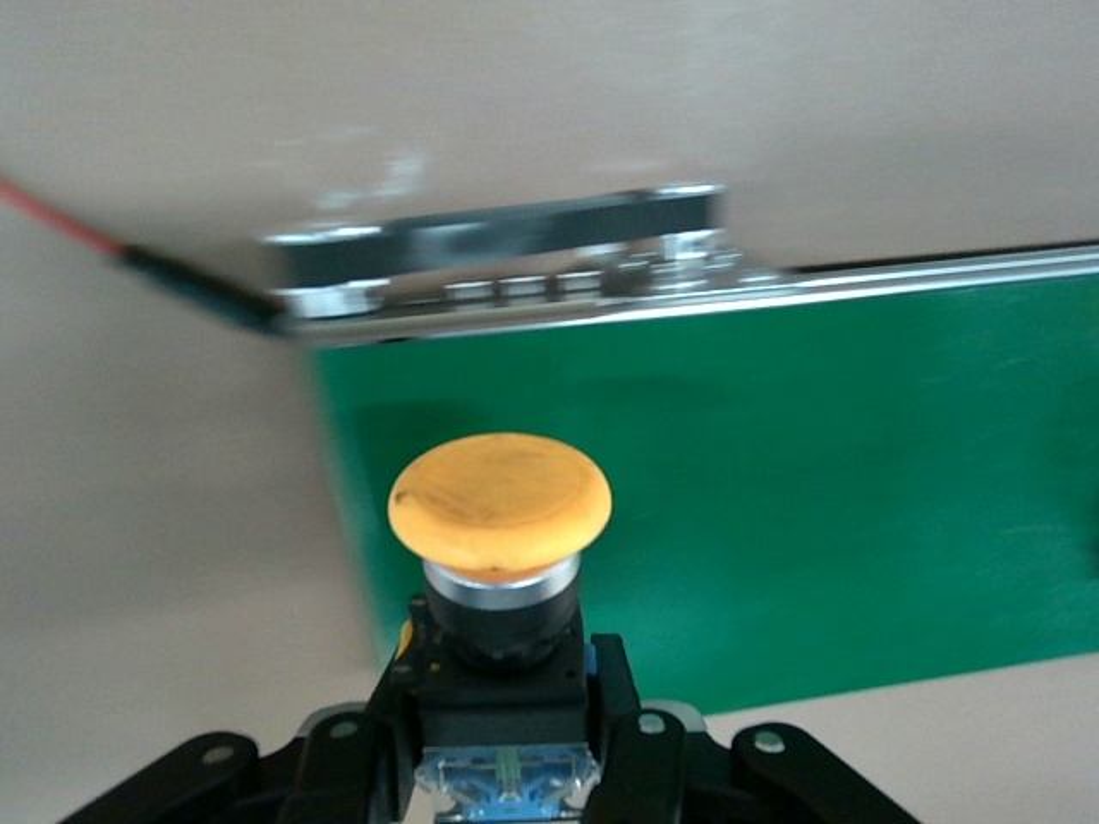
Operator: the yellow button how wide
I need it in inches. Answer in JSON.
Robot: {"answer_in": 1.5}
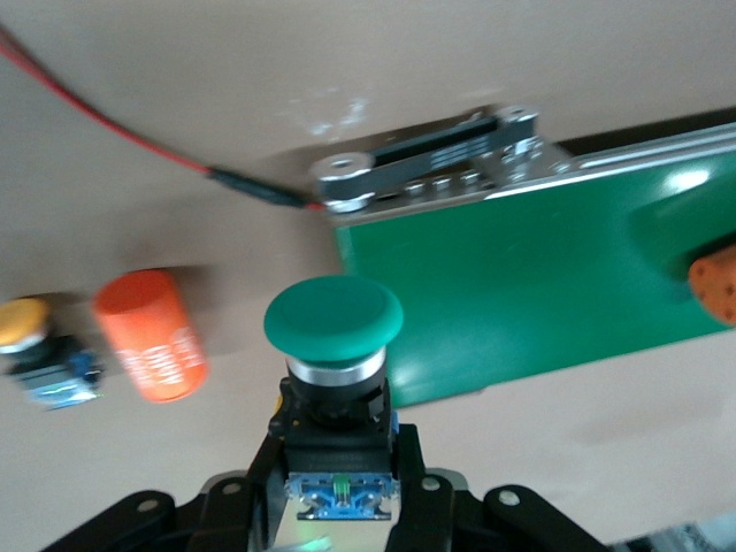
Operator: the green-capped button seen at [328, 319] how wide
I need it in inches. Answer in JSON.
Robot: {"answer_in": 1.5}
